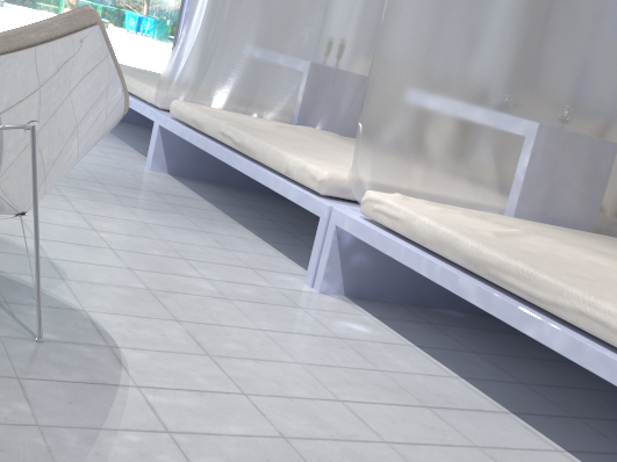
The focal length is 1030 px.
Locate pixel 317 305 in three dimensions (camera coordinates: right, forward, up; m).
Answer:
(0.03, 3.40, -0.25)

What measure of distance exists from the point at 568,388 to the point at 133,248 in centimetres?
154

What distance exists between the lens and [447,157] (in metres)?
3.74

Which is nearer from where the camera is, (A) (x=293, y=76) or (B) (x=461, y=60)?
(B) (x=461, y=60)

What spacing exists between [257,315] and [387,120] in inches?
36.5

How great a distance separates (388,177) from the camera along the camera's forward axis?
362 centimetres

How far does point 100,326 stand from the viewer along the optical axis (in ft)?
8.62

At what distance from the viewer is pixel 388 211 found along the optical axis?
329 cm

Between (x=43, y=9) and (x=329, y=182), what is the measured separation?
6.67 m

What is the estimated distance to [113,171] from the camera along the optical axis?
523 cm

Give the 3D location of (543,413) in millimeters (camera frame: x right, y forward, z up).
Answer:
(642, 2755, -500)

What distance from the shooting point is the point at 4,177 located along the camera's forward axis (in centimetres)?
250

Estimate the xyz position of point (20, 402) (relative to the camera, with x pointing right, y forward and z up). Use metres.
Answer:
(-0.55, 2.03, -0.33)

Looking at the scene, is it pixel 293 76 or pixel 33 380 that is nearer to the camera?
pixel 33 380

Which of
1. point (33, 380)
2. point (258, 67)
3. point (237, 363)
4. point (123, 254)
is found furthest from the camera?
point (258, 67)

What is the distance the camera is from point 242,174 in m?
5.77

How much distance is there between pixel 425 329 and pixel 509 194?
2.38 ft

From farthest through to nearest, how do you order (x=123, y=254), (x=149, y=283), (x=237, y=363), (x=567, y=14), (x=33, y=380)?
1. (x=567, y=14)
2. (x=123, y=254)
3. (x=149, y=283)
4. (x=237, y=363)
5. (x=33, y=380)

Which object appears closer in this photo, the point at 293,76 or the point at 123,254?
the point at 123,254

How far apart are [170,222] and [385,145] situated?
3.50 ft

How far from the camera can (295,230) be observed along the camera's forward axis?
478cm

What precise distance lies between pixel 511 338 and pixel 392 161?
2.48ft

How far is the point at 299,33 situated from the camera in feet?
18.9
